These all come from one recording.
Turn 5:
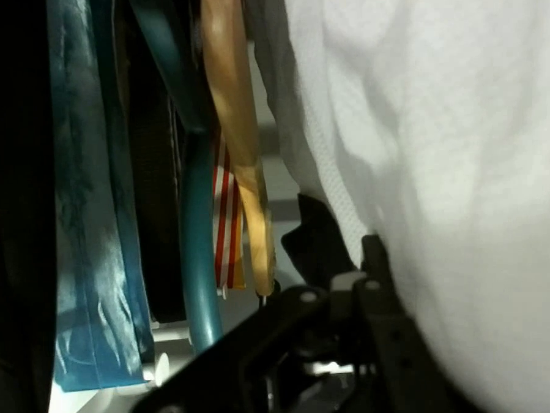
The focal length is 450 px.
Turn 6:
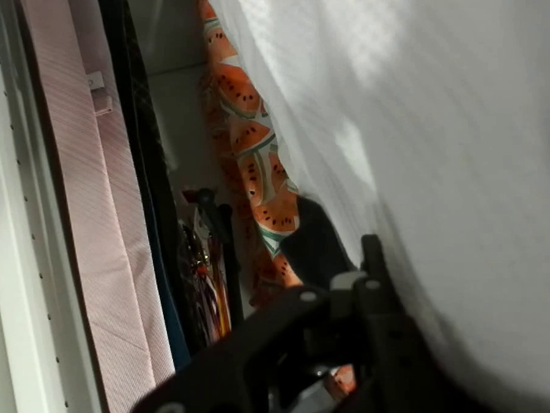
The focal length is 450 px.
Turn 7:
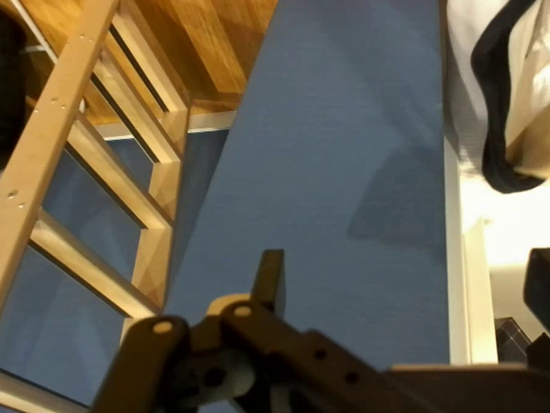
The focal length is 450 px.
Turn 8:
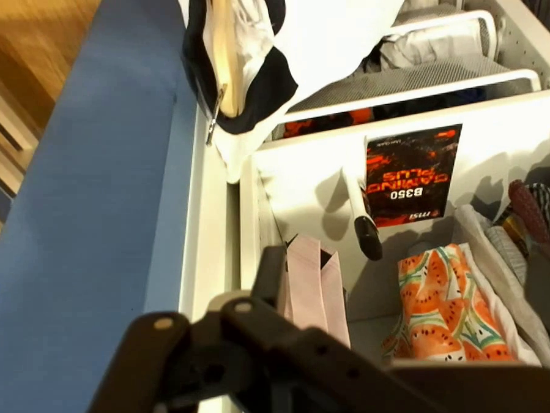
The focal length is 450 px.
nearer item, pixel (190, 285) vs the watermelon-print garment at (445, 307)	pixel (190, 285)
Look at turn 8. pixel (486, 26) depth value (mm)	771
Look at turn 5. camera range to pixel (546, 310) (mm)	71
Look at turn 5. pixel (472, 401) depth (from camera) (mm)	82
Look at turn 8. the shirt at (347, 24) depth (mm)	560
